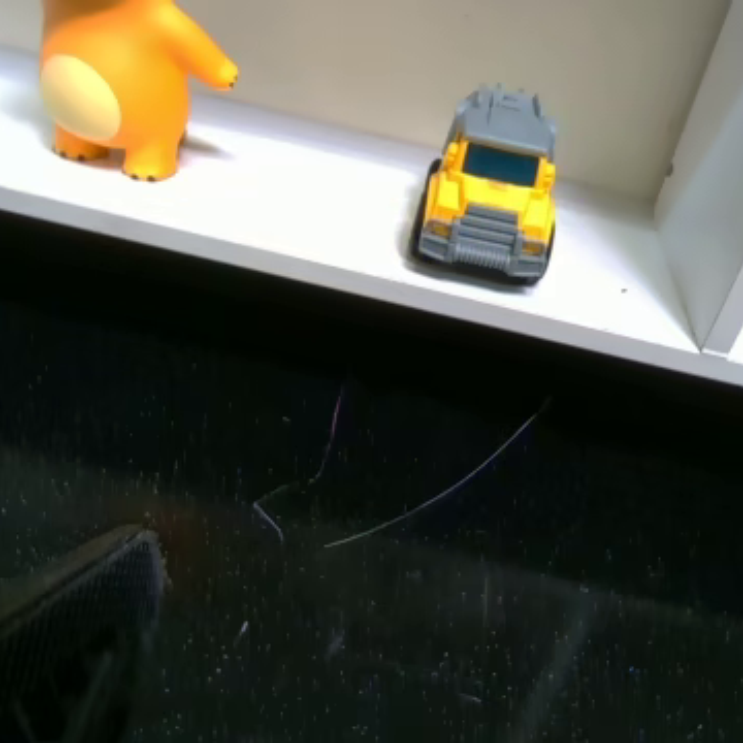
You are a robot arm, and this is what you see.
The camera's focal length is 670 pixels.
(1) Would pushing the orange duck to the right, as seen from the camera, move it toward the yellow truck?
Solution: Yes.
(2) For a vector drawn from the yellow truck to the orange duck in image coordinates, does its horizontal component point right or left?
Solution: Left.
